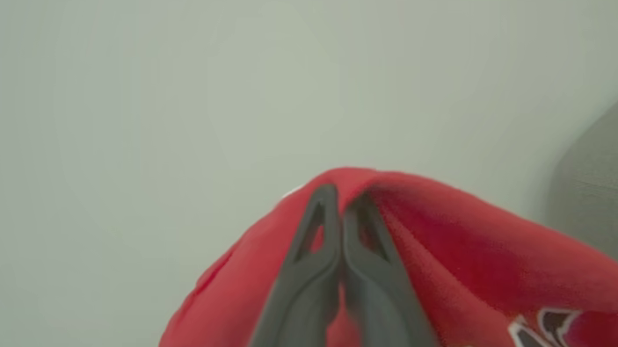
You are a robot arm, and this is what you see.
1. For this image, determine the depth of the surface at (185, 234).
521 millimeters.
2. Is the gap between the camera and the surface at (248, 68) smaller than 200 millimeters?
No.
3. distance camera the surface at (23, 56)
422 millimeters.
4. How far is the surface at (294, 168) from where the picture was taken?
541 millimeters.
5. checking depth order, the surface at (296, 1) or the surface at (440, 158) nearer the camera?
The surface at (296, 1).
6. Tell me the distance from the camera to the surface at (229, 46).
479 millimeters.
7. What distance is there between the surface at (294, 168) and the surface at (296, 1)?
200 millimeters.
